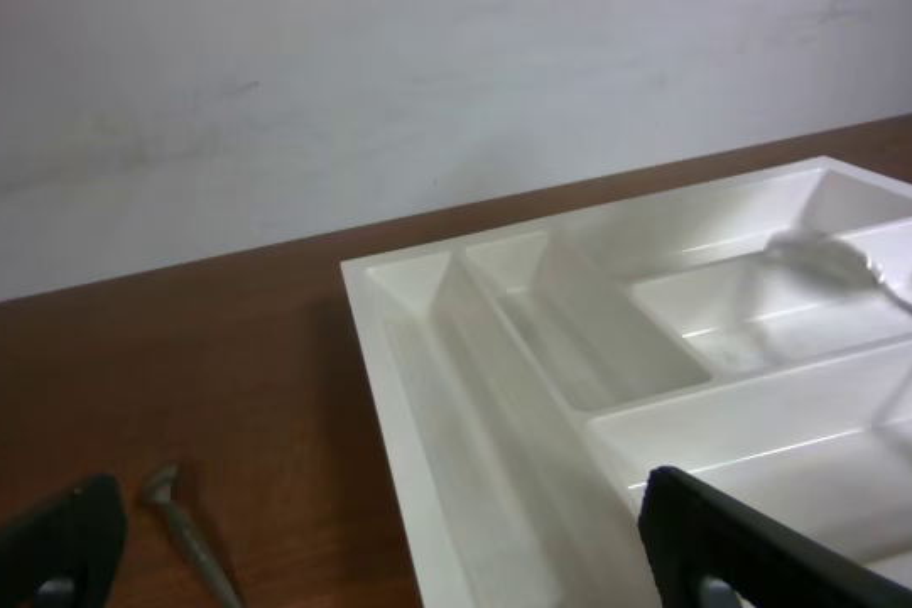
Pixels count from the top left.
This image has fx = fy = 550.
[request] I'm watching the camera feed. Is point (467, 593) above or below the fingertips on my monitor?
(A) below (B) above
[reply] (A)
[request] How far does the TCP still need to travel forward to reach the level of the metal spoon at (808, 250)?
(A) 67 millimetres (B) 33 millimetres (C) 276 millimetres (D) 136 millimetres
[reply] (C)
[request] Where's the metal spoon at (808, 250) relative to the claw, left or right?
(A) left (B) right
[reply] (B)
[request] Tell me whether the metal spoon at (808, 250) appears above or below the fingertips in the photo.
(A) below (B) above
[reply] (B)
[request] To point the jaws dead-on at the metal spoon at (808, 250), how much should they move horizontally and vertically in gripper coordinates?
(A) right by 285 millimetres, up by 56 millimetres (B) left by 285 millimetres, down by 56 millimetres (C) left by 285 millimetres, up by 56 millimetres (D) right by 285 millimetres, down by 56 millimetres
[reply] (D)
